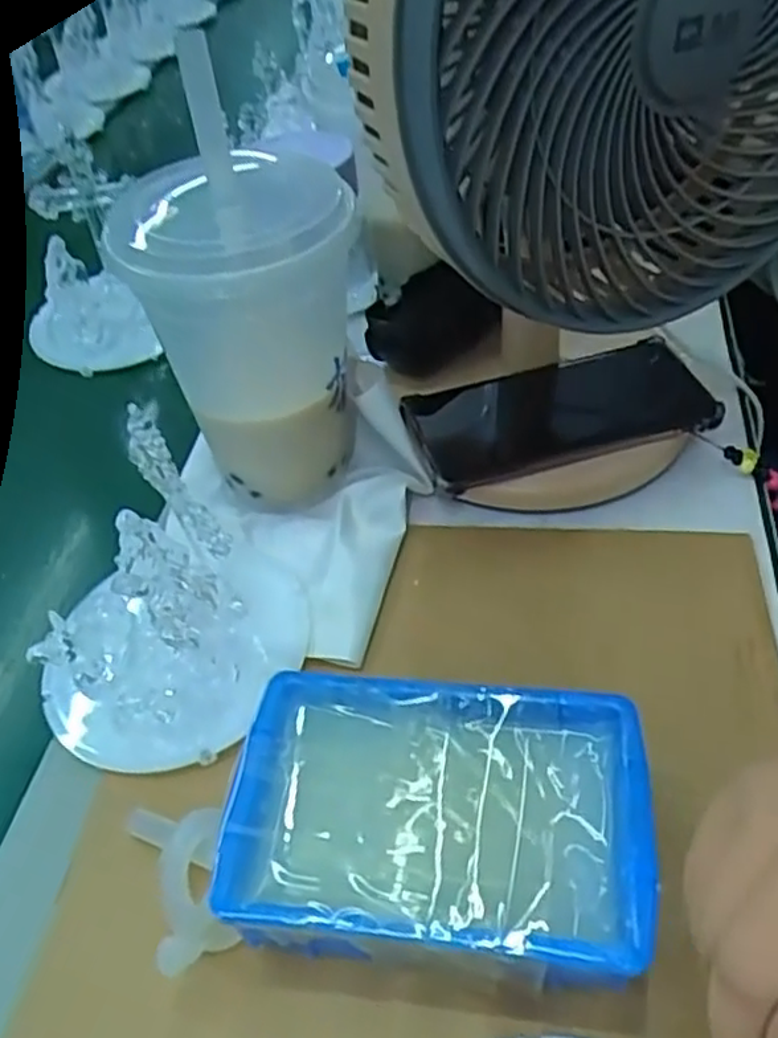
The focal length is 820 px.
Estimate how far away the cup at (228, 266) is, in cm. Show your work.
Edges: (182, 31), (310, 500)
True size ≈ 24.4 cm
Apparent size = √((310 - 182)² + (500 - 31)²) = 486 px
Distance from the camera = focal length · true size / apparent size = 820 · 24.4 / 486 = 41.2 cm
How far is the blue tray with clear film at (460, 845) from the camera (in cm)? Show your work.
Edges: (224, 806), (659, 854)
True size ≈ 16.2 cm
Apparent size = √((659 - 224)² + (854 - 806)²) = 438 px
Distance from the camera = focal length · true size / apparent size = 820 · 16.2 / 438 = 30.3 cm
